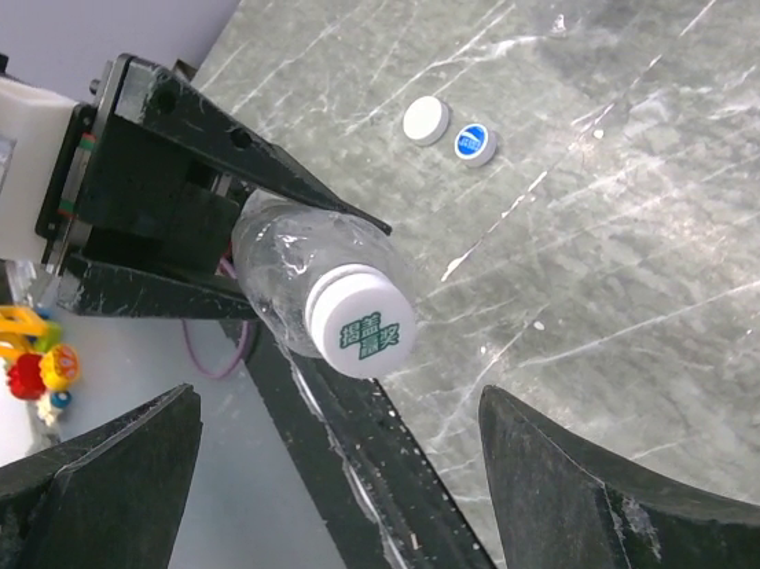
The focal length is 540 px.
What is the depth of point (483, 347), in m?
0.41
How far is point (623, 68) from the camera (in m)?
0.38
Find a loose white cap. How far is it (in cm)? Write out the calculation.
Pixel: (428, 123)
Endpoints: (426, 96), (426, 144)
Span in the image = 144 - 96 = 48 px
Physical span ≈ 4.3 cm
Depth = focal length · physical span / span in the image = 540 · 4.3 / 48 = 48.4 cm
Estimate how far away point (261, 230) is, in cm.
20.3
